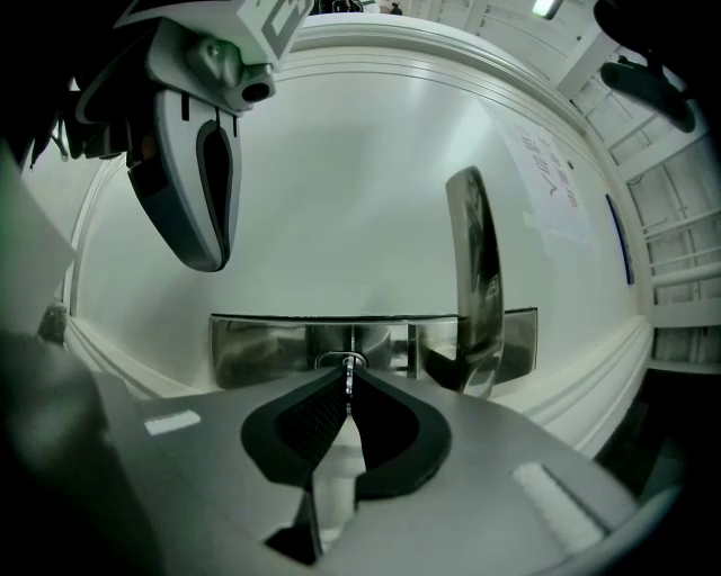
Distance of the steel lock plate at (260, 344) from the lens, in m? I'd estimate 0.127 metres.
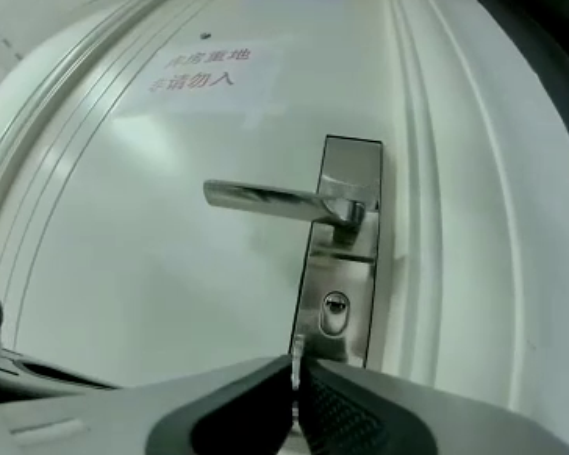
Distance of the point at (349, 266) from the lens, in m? I'd estimate 0.208 metres.
